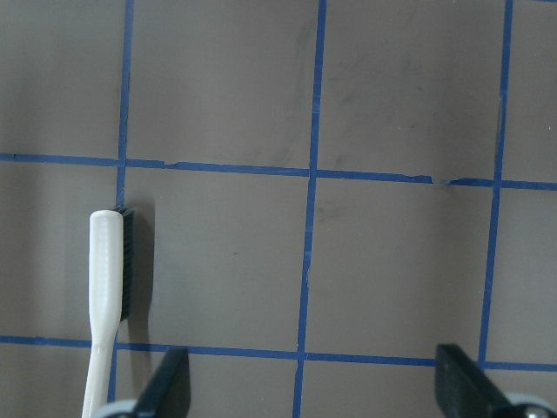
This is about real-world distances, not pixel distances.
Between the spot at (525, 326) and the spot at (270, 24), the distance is twenty inches.
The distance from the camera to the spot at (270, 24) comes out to twenty inches.
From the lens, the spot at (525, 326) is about twenty-one inches away.
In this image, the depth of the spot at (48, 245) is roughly twenty inches.
